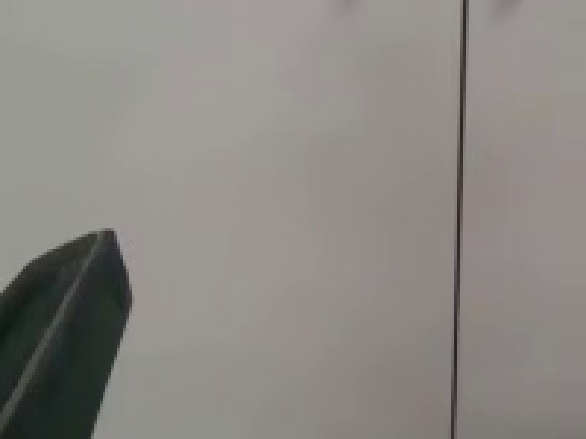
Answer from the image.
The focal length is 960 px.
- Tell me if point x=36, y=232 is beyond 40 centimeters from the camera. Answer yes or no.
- yes
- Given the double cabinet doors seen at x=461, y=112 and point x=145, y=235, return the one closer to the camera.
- the double cabinet doors seen at x=461, y=112
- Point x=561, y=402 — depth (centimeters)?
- 63.5 centimeters
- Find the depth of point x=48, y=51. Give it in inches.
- 21.2 inches
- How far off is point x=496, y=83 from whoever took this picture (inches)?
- 19.7 inches
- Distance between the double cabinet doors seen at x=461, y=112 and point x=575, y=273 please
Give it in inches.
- 5.2 inches
